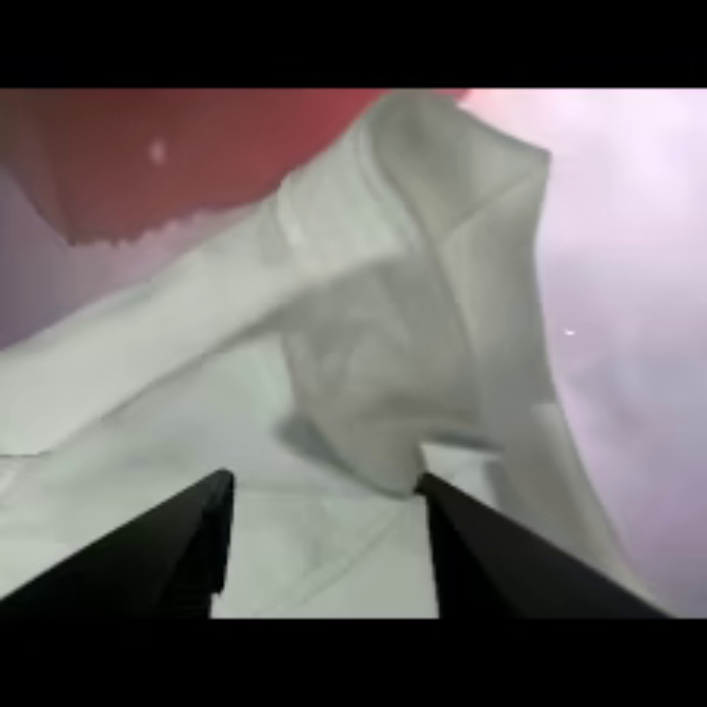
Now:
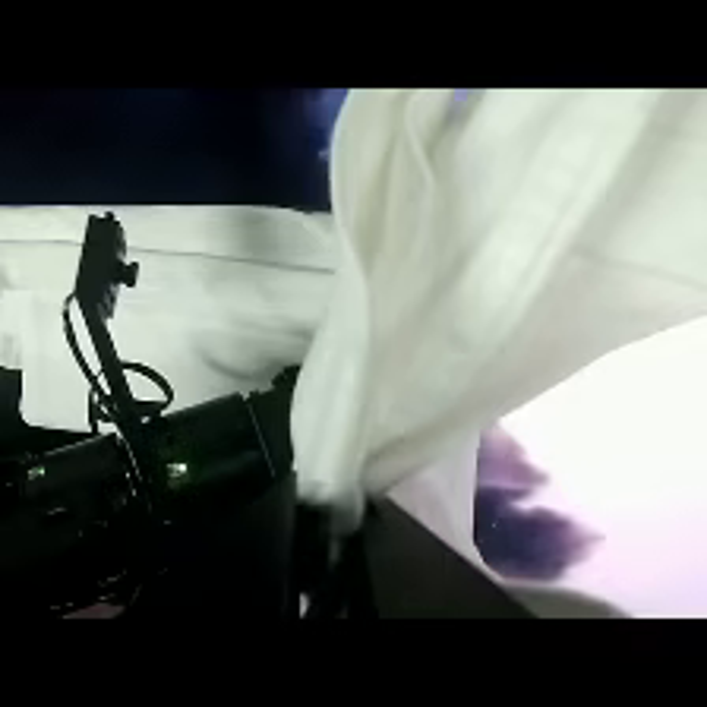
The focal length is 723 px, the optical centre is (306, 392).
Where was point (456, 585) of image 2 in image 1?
on the gripper
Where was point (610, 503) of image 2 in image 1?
out of view
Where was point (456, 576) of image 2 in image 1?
on the gripper
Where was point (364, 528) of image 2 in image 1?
on the gripper
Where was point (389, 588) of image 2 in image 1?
on the gripper
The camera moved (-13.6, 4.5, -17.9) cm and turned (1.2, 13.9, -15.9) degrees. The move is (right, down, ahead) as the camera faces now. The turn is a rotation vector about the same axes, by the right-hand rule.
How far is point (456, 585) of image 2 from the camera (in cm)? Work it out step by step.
Match in image 1: it moves with the camera, so can't triangulate
Depth ~ 10.8 cm
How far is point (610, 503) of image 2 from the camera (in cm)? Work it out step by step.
Match in image 1: out of view, so can't triangulate
Depth ~ 39.5 cm
